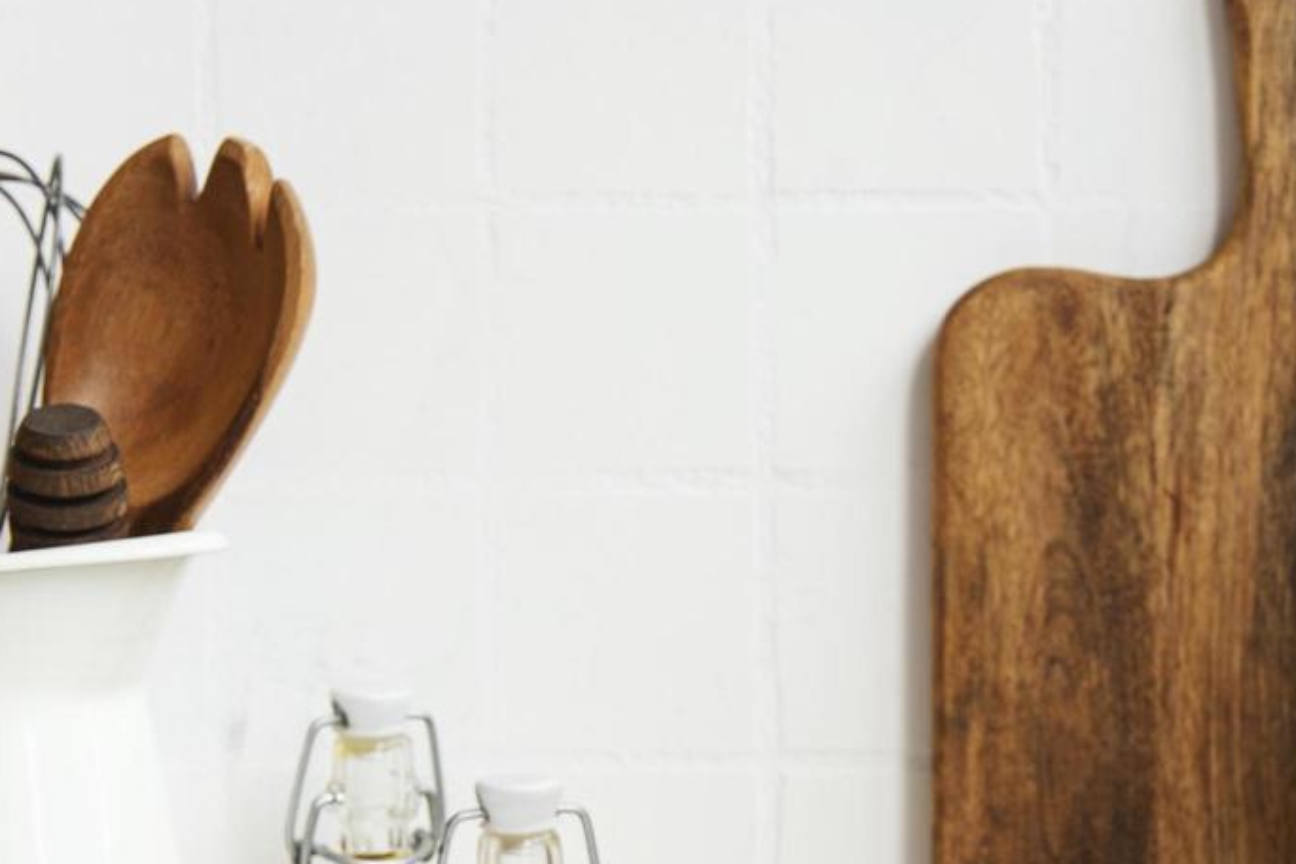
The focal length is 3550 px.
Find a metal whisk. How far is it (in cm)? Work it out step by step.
Position in the image: (40, 275)
Edges: (2, 546), (14, 154)
Span in the image = √((14 - 2)² + (546 - 154)²) = 392 px
Actual span ≈ 12.2 cm
Depth = focal length × actual span / span in the image = 3550 × 12.2 / 392 = 110.5 cm
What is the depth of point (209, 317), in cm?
104.4
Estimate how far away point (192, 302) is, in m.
1.046
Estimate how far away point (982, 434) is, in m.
1.091
